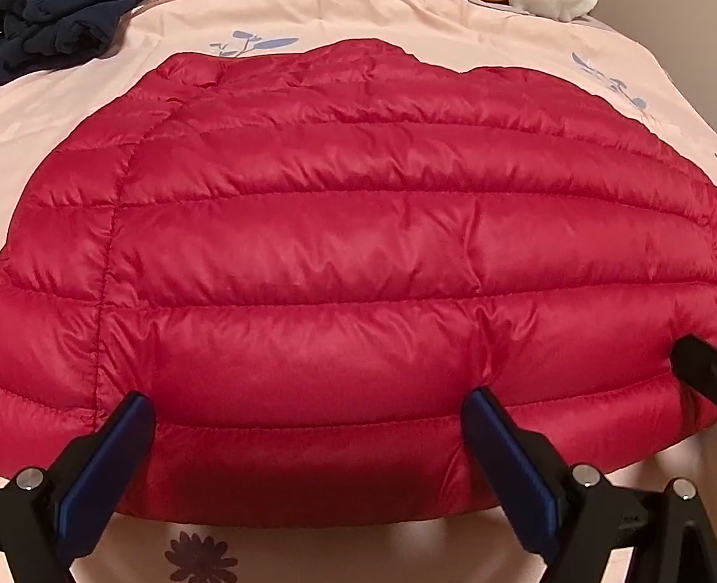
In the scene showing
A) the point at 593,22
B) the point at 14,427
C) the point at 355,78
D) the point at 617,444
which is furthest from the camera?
the point at 593,22

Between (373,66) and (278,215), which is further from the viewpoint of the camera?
(373,66)

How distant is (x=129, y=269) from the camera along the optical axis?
0.11 meters

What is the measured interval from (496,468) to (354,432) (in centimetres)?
4.0

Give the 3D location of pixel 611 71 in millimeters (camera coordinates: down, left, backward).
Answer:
(-409, -502, -569)

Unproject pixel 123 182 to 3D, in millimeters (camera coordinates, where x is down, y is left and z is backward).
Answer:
(-39, 83, -122)

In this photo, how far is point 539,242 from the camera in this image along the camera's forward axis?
115 mm

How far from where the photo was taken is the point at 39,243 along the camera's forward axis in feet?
0.35

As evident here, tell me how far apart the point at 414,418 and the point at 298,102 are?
4.67 inches

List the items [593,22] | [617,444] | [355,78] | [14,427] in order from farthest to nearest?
1. [593,22]
2. [355,78]
3. [617,444]
4. [14,427]

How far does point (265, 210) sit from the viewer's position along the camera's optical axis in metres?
0.11

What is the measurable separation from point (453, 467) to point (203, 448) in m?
0.07

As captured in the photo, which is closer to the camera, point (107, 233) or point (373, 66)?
point (107, 233)

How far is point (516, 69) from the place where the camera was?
9.43 inches

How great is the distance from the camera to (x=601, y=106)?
0.21 meters

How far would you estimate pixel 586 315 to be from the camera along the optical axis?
10.8cm

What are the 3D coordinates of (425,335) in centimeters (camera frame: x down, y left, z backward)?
(1.2, -1.8, -10.6)

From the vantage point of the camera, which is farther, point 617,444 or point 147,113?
point 147,113

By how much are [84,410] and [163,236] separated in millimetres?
59

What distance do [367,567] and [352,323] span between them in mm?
83

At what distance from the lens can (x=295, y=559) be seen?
0.11 m

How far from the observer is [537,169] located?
0.13 meters

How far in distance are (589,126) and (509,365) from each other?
0.424 feet
